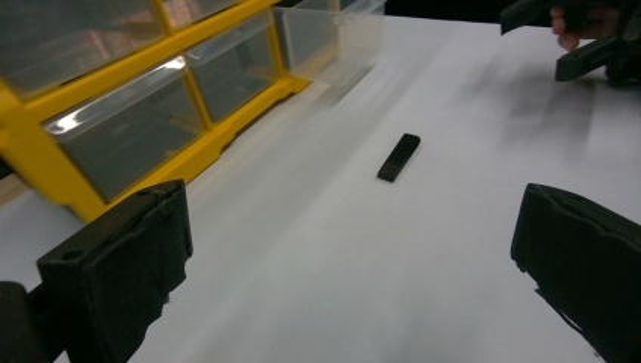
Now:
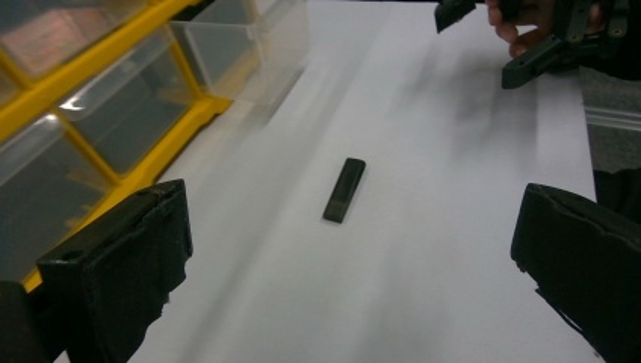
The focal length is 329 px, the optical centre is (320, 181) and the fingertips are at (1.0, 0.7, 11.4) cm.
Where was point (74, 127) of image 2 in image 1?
[191, 72]
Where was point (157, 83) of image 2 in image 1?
[249, 62]
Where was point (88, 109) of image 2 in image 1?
[204, 60]
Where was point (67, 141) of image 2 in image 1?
[183, 82]
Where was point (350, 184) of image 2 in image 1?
[404, 153]
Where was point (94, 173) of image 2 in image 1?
[195, 115]
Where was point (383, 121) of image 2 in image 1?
[440, 111]
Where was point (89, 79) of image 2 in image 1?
[210, 38]
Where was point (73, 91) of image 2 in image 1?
[197, 44]
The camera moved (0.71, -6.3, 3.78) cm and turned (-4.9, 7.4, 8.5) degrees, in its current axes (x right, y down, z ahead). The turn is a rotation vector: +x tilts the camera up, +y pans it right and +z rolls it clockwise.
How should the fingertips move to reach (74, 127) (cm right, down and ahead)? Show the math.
In image 1: (191, 72)
Lens distortion: small
Without the rotation = (191, 72) rotated by (4.9, -7.4, -8.5) degrees = (115, 57)
Disparity in y = 57 - 127 = -70 px
Pixels from centre = 57 - 181 = -124 px
Depth = (focal length × move down - pixels from centre × move ahead) / disparity = (329 × (-6.3) - (-124) × 3.78) / (-70) = (-2072.7 - (-468.72)) / (-70) = -1603.98 / (-70) = 22.9 cm
Right of the camera ≈ -17.3 cm
Down from the camera ≈ -3.8 cm
From the fingertips = (right, down, depth) - fingertips = (-17.3, -3.8, 22.9) - (1.0, 0.7, 11.4) = (-18.3, -4.5, 11.5) cm
Between the fingers? no
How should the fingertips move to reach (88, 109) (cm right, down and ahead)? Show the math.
In image 1: (204, 60)
Lens distortion: small
Without the rotation = (204, 60) rotated by (4.9, -7.4, -8.5) degrees = (128, 42)
Disparity in y = 42 - 109 = -67 px
Pixels from centre = 42 - 181 = -139 px
Depth = (focal length × move down - pixels from centre × move ahead) / disparity = (329 × (-6.3) - (-139) × 3.78) / (-67) = (-2072.7 - (-525.42)) / (-67) = -1547.28 / (-67) = 23.1 cm
Right of the camera ≈ -16.5 cm
Down from the camera ≈ -5.1 cm
From the fingertips = (right, down, depth) - fingertips = (-16.5, -5.1, 23.1) - (1.0, 0.7, 11.4) = (-17.5, -5.8, 11.7) cm
Between the fingers? no
